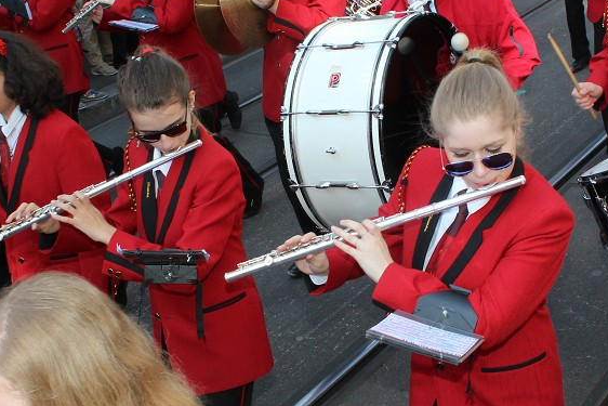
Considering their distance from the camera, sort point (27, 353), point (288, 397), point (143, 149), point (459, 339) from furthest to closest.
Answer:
point (288, 397) > point (143, 149) > point (459, 339) > point (27, 353)

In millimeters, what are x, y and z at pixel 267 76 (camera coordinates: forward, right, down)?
(5839, -216, -761)

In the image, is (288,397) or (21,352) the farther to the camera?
(288,397)

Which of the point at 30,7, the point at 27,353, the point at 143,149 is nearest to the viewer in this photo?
the point at 27,353

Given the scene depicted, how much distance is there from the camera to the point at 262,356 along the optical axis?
363cm

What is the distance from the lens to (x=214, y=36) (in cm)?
603

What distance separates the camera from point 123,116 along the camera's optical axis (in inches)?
371

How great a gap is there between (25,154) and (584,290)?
2.96 m

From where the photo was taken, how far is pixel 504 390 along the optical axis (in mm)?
2833

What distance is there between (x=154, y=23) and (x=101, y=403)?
15.7ft

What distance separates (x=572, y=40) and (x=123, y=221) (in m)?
5.73

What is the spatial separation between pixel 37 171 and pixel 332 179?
1304 mm

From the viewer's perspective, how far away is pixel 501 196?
2.81 meters

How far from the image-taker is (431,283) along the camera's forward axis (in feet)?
8.91

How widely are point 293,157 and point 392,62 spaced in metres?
0.66

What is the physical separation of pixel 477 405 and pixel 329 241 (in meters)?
0.65

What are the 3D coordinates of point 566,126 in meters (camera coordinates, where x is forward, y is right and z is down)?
(7.17, 1.97, -0.58)

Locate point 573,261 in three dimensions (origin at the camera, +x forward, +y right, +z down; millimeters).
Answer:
(5514, 1555, 337)

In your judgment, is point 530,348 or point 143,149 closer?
point 530,348

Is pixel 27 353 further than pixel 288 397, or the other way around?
pixel 288 397

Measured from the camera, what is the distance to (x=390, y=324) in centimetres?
260

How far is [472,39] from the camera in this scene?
4.92 meters

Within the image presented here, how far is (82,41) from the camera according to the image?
1018 cm
